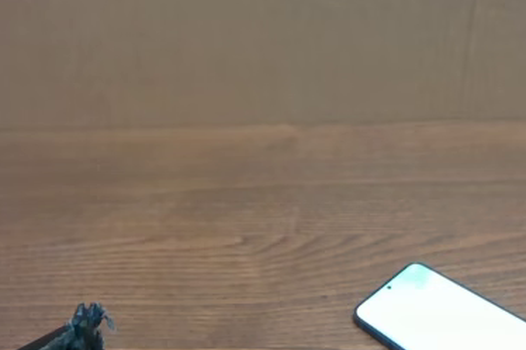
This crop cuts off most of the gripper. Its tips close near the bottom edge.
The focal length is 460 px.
For alignment with the phone, what lateral step should the arm take? No need to be exact. 85 mm right
What advance is still needed to bring the fingertips level with the phone? No need to be exact. 149 mm
